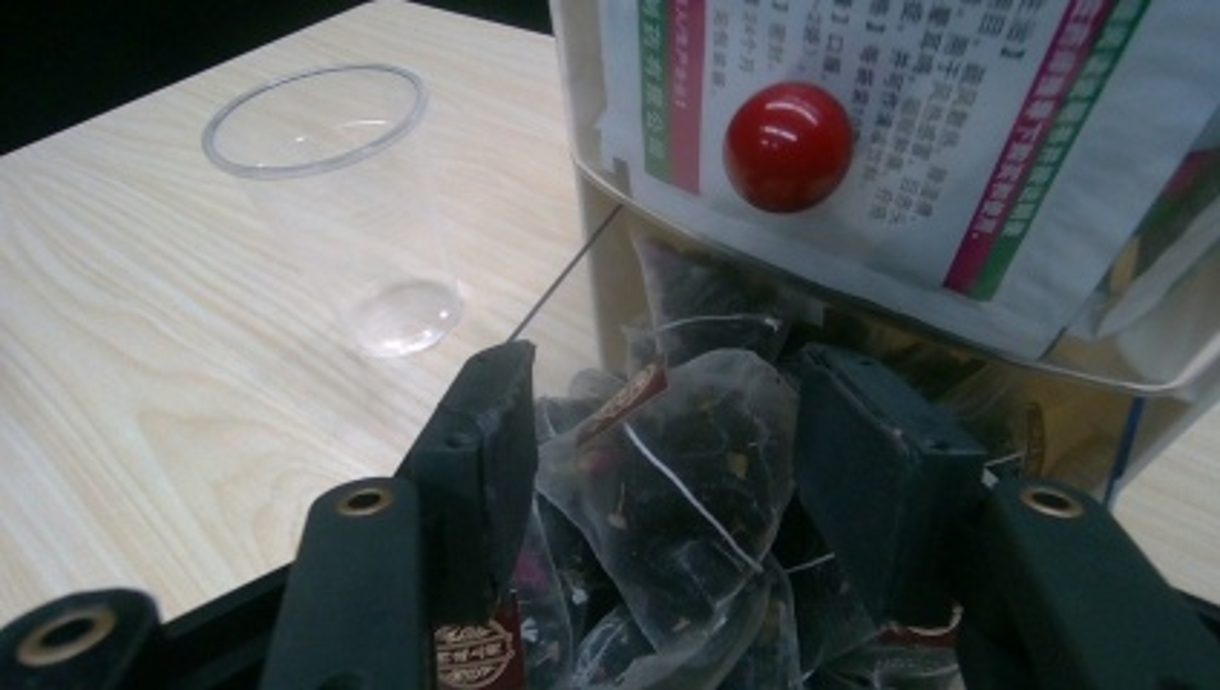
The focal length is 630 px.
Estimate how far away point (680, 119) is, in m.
0.11
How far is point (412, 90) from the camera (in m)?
0.21
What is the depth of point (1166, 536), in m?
0.19
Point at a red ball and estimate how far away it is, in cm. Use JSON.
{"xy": [789, 136], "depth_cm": 8.2}
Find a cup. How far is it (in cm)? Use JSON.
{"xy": [315, 136], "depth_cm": 22.4}
